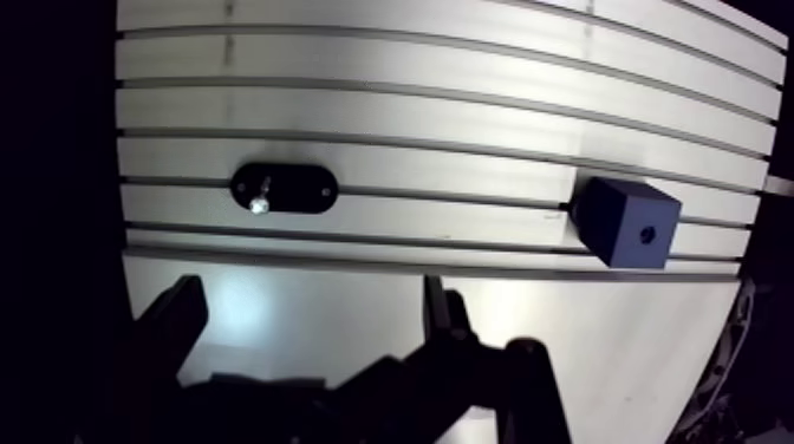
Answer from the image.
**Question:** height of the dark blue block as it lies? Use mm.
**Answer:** 67 mm.

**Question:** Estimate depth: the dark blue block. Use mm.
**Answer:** 391 mm.

